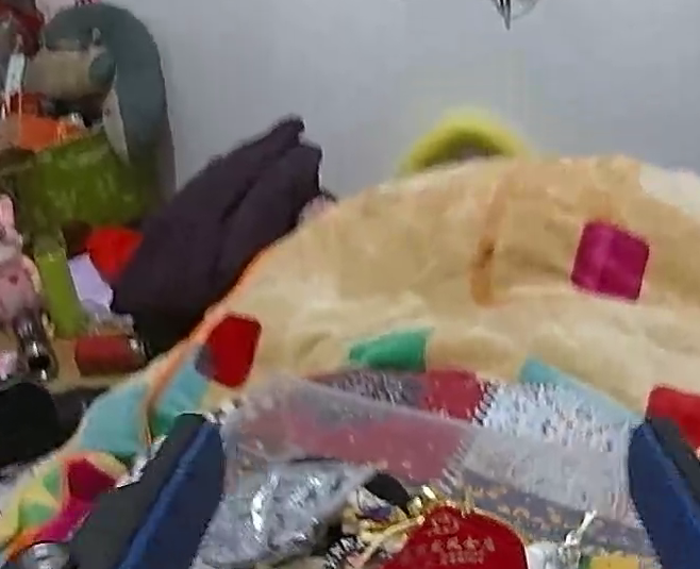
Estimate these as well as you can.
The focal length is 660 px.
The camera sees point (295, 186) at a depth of 1.051 m.
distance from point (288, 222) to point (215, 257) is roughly 0.137 m
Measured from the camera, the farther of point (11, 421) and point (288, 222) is point (288, 222).
